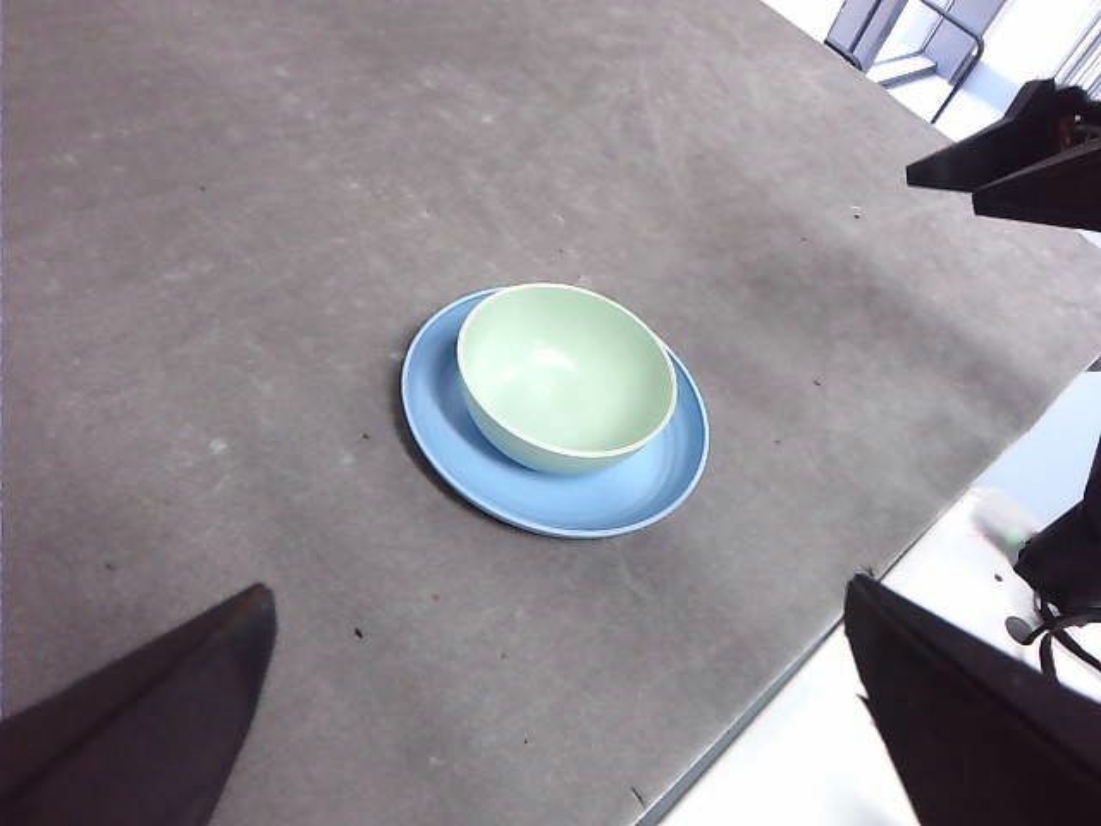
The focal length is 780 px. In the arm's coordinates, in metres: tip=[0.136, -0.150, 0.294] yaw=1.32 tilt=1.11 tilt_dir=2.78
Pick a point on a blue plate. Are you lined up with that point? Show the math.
Blue plate: pixel (625, 498)
Going straight down, the gripper lands: below the image
Error right in the image ≈ 0.097 m
Error up in the image ≈ 0.219 m
Image right, in the arm's axes = (cos(yaw), sin(yaw)) = (cos(1.32), sin(1.32)) = (0.248, 0.969)
Image up, in the arm's axes = (-sin(yaw), cos(yaw)) = (-0.969, 0.248)
Move = error right × image right + error up × image up = 0.097 × (0.248, 0.969) + 0.219 × (-0.969, 0.248) = (-0.188, 0.148) m
Goal = tip + move = (0.136, -0.150) + (-0.188, 0.148) = (-0.052, -0.002) m
Distance to move = √((-0.188)² + 0.148²) = 0.239 m
Lined up (within 0.02 m)? 0.239 ≥ 0.02, so no
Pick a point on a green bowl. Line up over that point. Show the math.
Green bowl: pixel (568, 377)
Going straight down, the gripper lands: below the image
Error right in the image ≈ 0.060 m
Error up in the image ≈ 0.306 m
Image right, in the arm's axes = (cos(yaw), sin(yaw)) = (cos(1.32), sin(1.32)) = (0.248, 0.969)
Image up, in the arm's axes = (-sin(yaw), cos(yaw)) = (-0.969, 0.248)
Move = error right × image right + error up × image up = 0.060 × (0.248, 0.969) + 0.306 × (-0.969, 0.248) = (-0.282, 0.134) m
Goal = tip + move = (0.136, -0.150) + (-0.282, 0.134) = (-0.146, -0.016) m
Distance to move = √((-0.282)² + 0.134²) = 0.312 m
Lined up already (within 0.02 m)? 0.312 ≥ 0.02, so no
